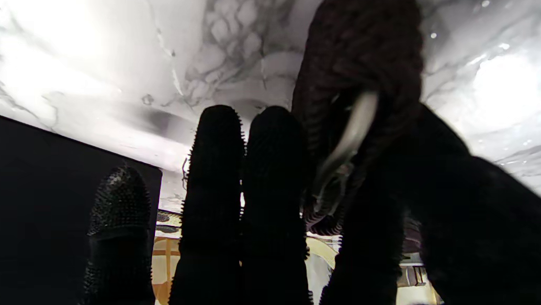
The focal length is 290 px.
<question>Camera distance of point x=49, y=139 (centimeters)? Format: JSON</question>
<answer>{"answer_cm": 13.8}</answer>
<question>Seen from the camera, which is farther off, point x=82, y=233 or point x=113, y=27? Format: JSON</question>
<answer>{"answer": "point x=82, y=233"}</answer>
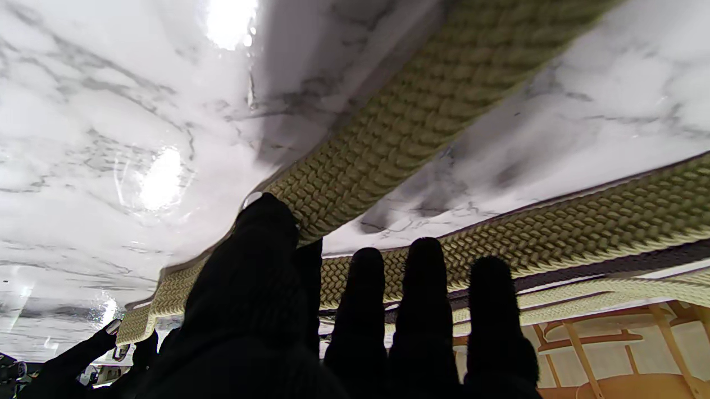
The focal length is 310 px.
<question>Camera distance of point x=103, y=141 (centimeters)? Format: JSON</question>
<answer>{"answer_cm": 10.8}</answer>
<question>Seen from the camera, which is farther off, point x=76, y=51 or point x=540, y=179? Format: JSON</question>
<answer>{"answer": "point x=540, y=179"}</answer>
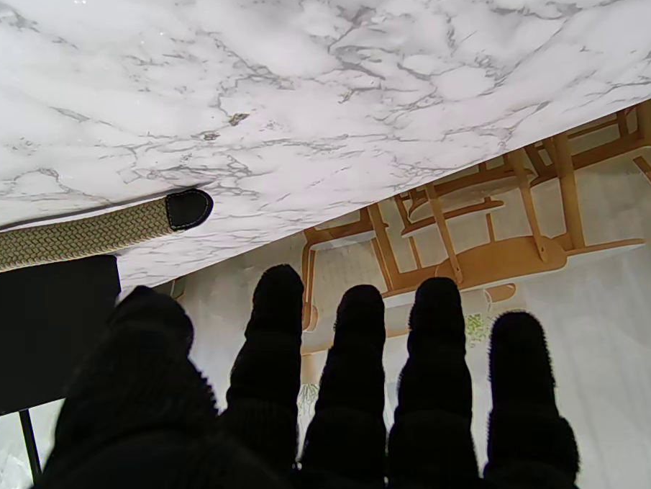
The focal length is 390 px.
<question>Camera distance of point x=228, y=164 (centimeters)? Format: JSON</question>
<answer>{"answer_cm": 29.0}</answer>
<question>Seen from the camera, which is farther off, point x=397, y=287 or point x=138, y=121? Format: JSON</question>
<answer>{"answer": "point x=397, y=287"}</answer>
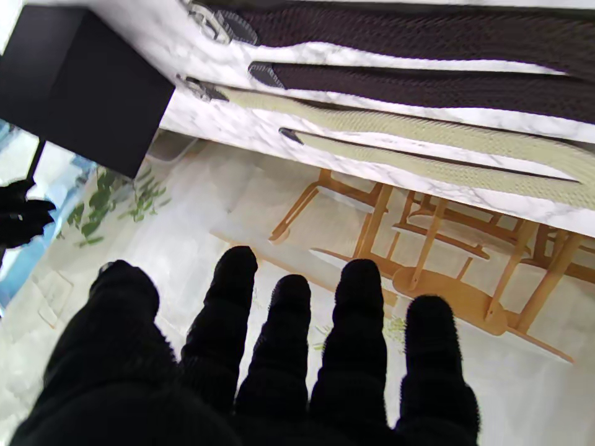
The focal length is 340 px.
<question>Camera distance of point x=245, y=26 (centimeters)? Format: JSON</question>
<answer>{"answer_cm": 24.5}</answer>
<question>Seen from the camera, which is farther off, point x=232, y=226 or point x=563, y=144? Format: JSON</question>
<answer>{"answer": "point x=232, y=226"}</answer>
